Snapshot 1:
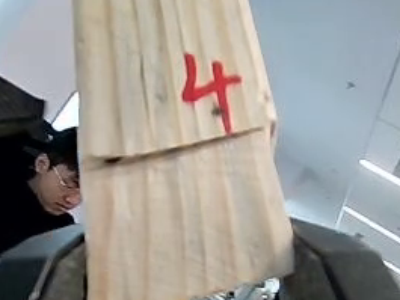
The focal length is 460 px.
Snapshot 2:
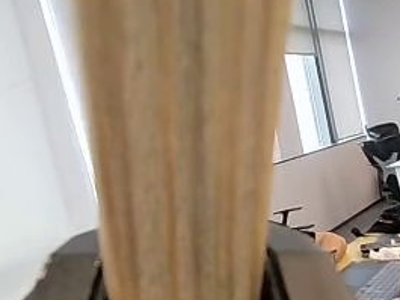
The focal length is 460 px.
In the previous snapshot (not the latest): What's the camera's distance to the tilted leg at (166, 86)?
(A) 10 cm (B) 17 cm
A
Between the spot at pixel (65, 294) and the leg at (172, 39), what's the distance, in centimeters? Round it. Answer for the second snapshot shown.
4 cm
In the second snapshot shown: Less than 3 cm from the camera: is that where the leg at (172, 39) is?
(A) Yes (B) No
B
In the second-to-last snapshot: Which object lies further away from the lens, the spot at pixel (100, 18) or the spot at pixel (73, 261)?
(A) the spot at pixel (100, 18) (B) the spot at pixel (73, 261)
A
